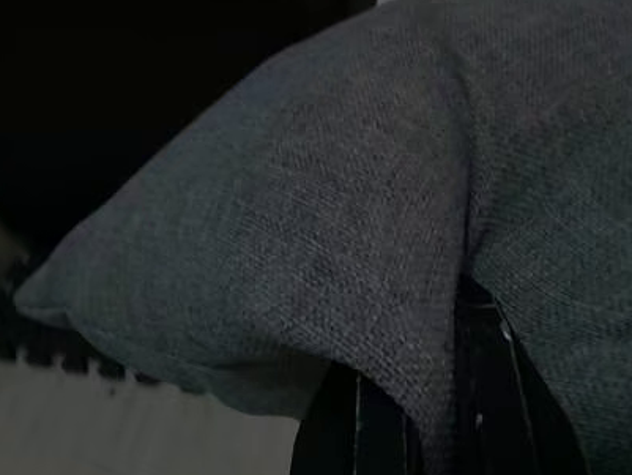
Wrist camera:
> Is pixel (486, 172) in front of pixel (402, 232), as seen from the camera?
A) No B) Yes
A) No
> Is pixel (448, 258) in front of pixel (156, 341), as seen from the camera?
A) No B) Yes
B) Yes
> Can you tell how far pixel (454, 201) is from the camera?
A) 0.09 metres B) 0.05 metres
A) 0.09 metres
